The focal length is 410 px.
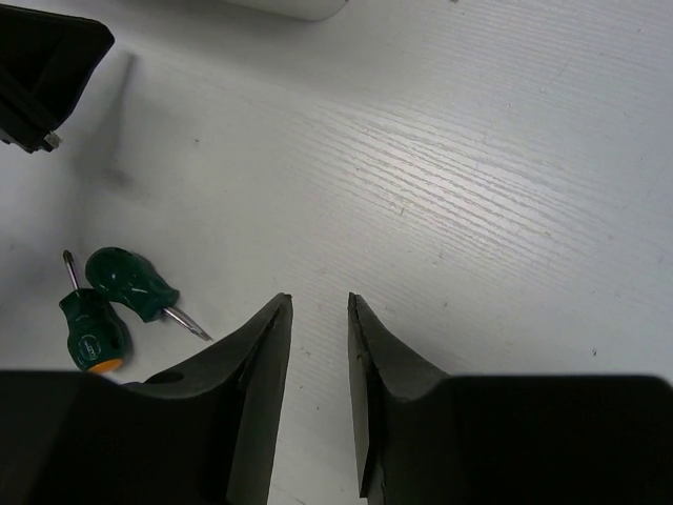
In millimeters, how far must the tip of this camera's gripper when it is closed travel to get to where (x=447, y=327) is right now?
118

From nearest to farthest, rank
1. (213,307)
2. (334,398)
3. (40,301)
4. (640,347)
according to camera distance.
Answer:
1. (640,347)
2. (334,398)
3. (213,307)
4. (40,301)

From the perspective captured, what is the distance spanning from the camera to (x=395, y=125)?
0.818 feet

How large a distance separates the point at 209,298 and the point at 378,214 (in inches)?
5.07

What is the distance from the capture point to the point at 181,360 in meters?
0.289

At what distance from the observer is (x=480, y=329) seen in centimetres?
23.5

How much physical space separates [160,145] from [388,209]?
0.173 meters

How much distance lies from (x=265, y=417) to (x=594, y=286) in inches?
7.80

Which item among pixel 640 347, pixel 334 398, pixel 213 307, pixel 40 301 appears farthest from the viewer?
pixel 40 301

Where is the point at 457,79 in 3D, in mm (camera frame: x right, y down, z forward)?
(71, -105, 239)

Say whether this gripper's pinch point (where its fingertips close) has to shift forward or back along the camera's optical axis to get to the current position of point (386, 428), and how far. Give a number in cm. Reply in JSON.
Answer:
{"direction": "back", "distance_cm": 10.1}

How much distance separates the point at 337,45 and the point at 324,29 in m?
0.014

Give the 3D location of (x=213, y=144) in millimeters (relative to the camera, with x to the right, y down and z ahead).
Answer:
(-85, -79, 283)

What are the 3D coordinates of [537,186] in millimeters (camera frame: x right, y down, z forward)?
(112, -40, 227)

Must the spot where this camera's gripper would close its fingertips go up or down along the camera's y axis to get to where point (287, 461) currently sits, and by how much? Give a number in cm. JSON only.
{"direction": "down", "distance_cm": 11.6}

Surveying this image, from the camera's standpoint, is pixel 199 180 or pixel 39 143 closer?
pixel 39 143

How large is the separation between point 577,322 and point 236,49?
0.273 meters

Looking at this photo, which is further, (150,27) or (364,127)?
(150,27)

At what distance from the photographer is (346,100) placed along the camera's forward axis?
25.8 centimetres

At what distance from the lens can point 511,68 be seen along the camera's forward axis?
23.1 cm

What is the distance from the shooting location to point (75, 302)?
0.941 ft

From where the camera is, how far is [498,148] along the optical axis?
0.765 ft

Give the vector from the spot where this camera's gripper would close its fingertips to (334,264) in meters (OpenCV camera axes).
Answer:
(0.005, -0.013, 0.110)

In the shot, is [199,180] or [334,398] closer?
[334,398]

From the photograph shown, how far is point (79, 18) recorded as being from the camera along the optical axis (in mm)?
247

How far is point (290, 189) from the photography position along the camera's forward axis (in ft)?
0.877

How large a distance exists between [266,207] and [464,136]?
0.428 feet
